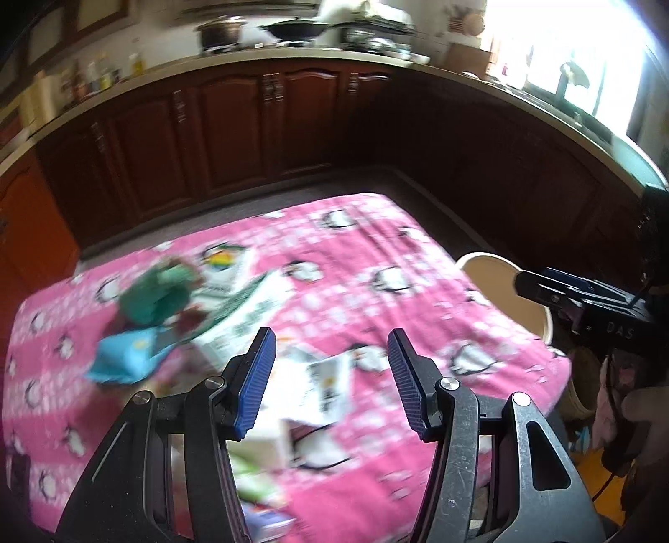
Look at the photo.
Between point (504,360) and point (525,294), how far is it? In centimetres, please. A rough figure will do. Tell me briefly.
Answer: 14 cm
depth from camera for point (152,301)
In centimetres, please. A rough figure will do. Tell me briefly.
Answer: Somewhere near 23 cm.
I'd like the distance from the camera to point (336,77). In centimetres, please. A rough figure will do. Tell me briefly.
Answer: 101 cm from the camera.
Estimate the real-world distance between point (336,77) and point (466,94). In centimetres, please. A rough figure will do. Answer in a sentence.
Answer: My estimate is 65 cm.
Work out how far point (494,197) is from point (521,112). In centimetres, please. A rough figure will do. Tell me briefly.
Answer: Best guess: 45 cm.
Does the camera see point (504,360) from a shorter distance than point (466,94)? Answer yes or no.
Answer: yes
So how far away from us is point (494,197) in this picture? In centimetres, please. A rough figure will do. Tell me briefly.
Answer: About 103 cm.
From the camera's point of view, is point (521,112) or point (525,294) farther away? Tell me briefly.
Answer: Probably point (521,112).
